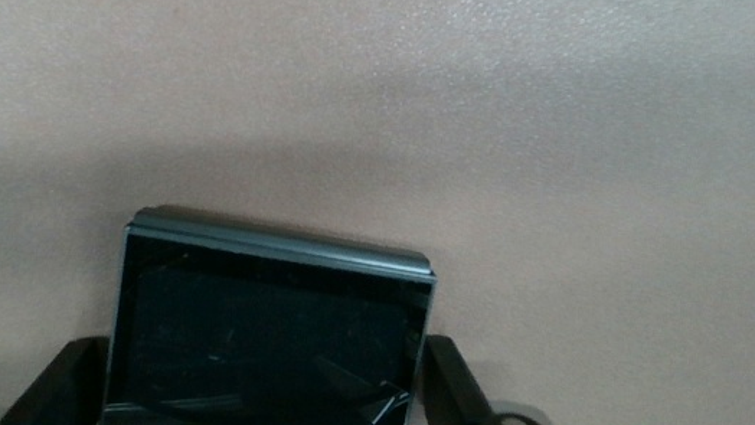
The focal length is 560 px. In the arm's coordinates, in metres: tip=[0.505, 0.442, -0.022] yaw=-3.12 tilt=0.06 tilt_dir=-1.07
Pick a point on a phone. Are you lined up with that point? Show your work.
Phone: at (265, 363)
Going straight down, the gripper lands at: (262, 350)
Error right in the image: about 0.004 m
Error up in the image: about 0.012 m (measured in the arm's xy plane; from this camera angle, the point appears below the landing spot)
Image right, in the arm's axes = (cos(yaw), sin(yaw)) = (cos(-3.12), sin(-3.12)) = (-1.000, -0.022)
Image up, in the arm's axes = (-sin(yaw), cos(yaw)) = (0.022, -1.000)
Move = error right * image right + error up * image up = 0.004 * (-1.000, -0.022) + 0.012 * (0.022, -1.000) = (-0.004, -0.012) m
Target = tip + move = (0.505, 0.442) + (-0.004, -0.012) = (0.501, 0.430) m
Distance to move = sqrt((-0.004)^2 + (-0.012)^2) = 0.013 m
Lined up (within 0.02 m)? 0.013 < 0.02, so yes
